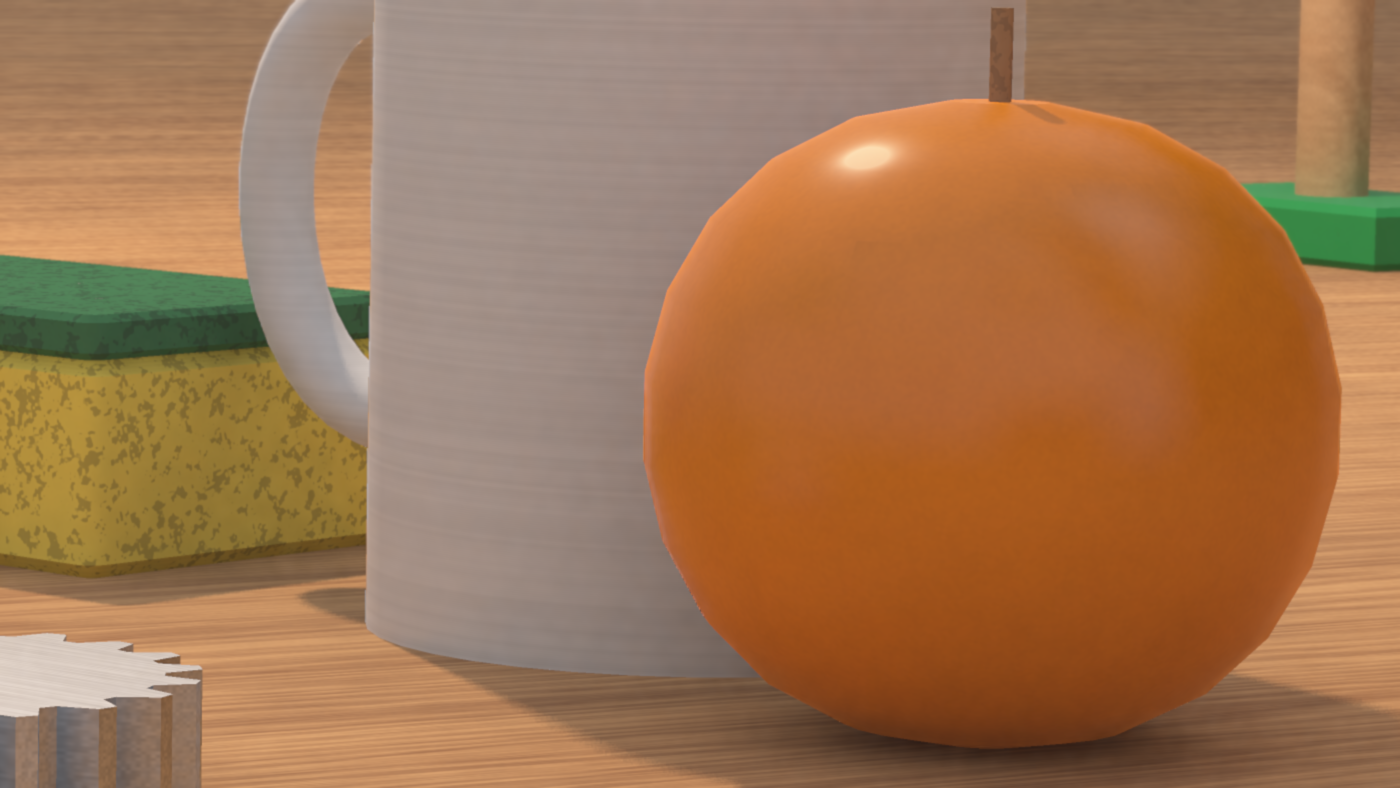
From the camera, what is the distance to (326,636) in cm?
65.6

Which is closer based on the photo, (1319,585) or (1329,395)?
(1329,395)

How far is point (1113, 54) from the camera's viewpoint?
2.50 meters

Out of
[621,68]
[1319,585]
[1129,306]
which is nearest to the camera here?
[1129,306]

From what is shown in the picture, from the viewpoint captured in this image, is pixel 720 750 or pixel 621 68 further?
pixel 621 68

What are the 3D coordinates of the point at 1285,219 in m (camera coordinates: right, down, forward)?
(0.139, -0.041, 1.271)

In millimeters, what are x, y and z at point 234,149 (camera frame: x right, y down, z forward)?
(-142, -74, 1632)

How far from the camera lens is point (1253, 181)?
157.9 centimetres

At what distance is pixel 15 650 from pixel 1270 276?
13.7 cm

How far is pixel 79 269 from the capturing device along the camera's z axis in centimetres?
76.7

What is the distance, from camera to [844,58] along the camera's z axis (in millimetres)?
626

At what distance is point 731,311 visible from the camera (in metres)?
0.56

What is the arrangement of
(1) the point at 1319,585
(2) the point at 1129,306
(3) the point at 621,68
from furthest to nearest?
1. (1) the point at 1319,585
2. (3) the point at 621,68
3. (2) the point at 1129,306

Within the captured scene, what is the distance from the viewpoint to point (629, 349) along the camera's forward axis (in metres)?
0.63

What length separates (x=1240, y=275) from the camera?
56.3 centimetres

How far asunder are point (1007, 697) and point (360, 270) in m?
0.65

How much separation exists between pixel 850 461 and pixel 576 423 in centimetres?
8.2

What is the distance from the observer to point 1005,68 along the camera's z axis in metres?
0.58

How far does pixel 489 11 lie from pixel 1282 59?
1.88 metres

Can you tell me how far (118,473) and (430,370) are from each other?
0.246 ft

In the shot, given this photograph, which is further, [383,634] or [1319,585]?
[1319,585]

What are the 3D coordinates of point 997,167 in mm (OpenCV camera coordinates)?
(31, -24, 561)

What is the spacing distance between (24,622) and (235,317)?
0.224 ft
